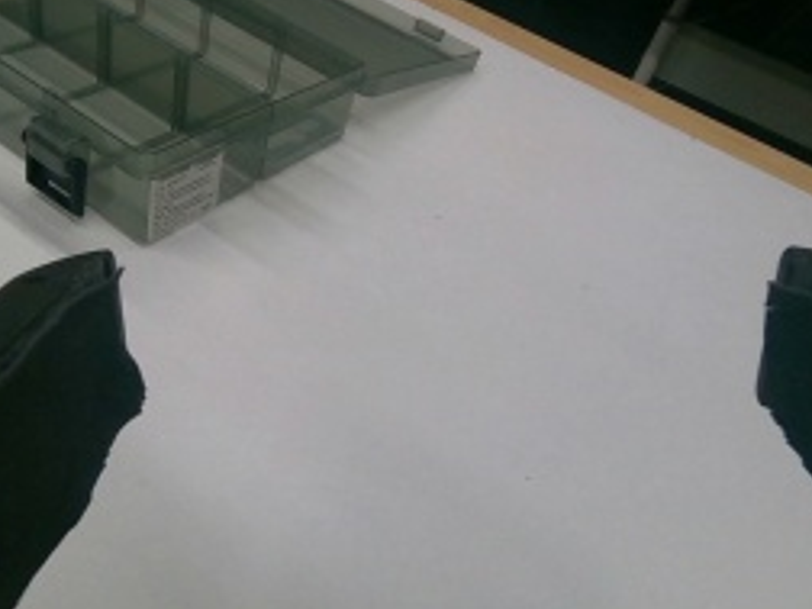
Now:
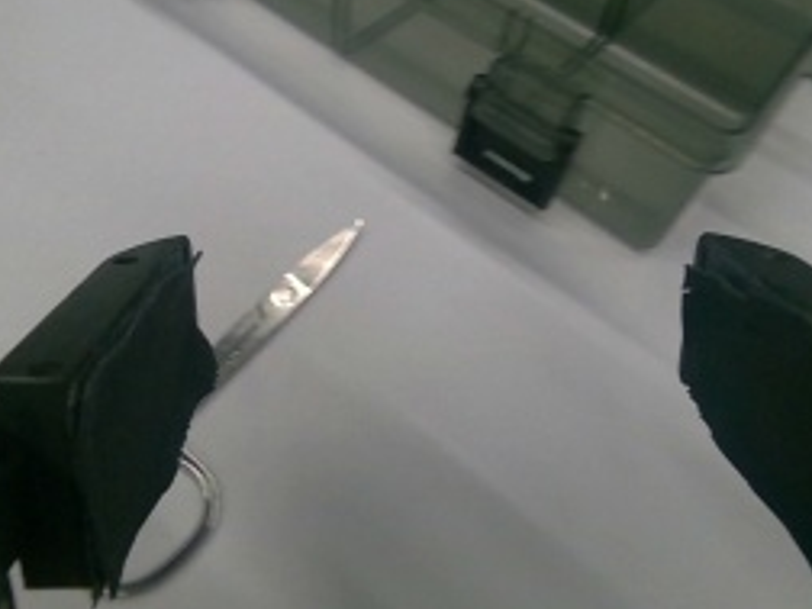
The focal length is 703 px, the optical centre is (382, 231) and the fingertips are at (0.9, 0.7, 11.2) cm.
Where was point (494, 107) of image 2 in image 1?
[36, 147]
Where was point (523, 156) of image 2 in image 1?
[61, 179]
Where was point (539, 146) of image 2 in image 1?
[60, 168]
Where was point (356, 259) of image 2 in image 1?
out of view
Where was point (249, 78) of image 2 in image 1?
out of view
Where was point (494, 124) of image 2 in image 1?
[40, 159]
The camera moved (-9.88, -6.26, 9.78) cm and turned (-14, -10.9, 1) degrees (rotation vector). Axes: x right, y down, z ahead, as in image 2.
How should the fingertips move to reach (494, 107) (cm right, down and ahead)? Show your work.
Same point in image 1: (36, 147)
Lens distortion: small
Without the rotation = (36, 147) rotated by (14, 10.9, -1) degrees = (173, -18)
Shift in x = 173 - 494 = -321 px
Pixels from centre = 173 - 382 = -209 px
Depth = (focal length · move right - pixels from centre · move ahead) / shift = (703 · (-9.88) - (-209) · 9.78) / (-321) = (-6945.64 - (-2044.02)) / (-321) = -4901.62 / (-321) = 15.3 cm
Right of the camera = (x - centre x) · depth / focal length = (494 - 382) · 15.3 / 703 = 2.4 cm
Down from the camera = (y - centre y) · depth / focal length = (107 - 231) · 15.3 / 703 = -2.7 cm
Offset = (right, down, depth) - fingertips = (2.4, -2.7, 15.3) - (0.9, 0.7, 11.2) = (1.5, -3.4, 4.1) cm
Between the fingers? no
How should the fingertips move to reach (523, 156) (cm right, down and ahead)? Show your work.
Same point in image 1: (61, 179)
Lens distortion: small
Without the rotation = (61, 179) rotated by (14, 10.9, -1) degrees = (199, 13)
Shift in x = 199 - 523 = -324 px
Pixels from centre = 199 - 382 = -183 px
Depth = (focal length · move right - pixels from centre · move ahead) / shift = (703 · (-9.88) - (-183) · 9.78) / (-324) = (-6945.64 - (-1789.74)) / (-324) = -5155.9 / (-324) = 15.9 cm
Right of the camera = (x - centre x) · depth / focal length = (523 - 382) · 15.9 / 703 = 3.2 cm
Down from the camera = (y - centre y) · depth / focal length = (156 - 231) · 15.9 / 703 = -1.7 cm
Offset = (right, down, depth) - fingertips = (3.2, -1.7, 15.9) - (0.9, 0.7, 11.2) = (2.3, -2.4, 4.7) cm
Between the fingers? no
